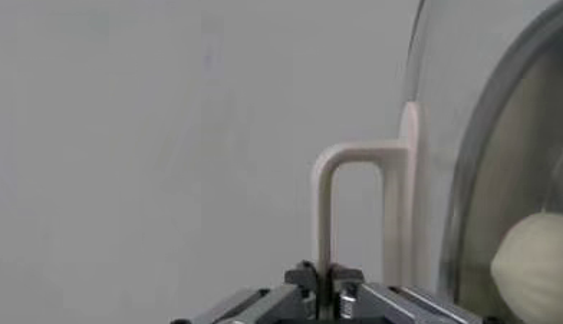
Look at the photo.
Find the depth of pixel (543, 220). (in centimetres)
31 centimetres
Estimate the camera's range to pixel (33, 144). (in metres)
0.57 metres
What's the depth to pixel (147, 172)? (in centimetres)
56 centimetres
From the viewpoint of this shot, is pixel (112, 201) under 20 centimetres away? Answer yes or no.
no
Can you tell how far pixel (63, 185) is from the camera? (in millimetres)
565 millimetres
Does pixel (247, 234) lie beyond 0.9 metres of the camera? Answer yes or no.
no
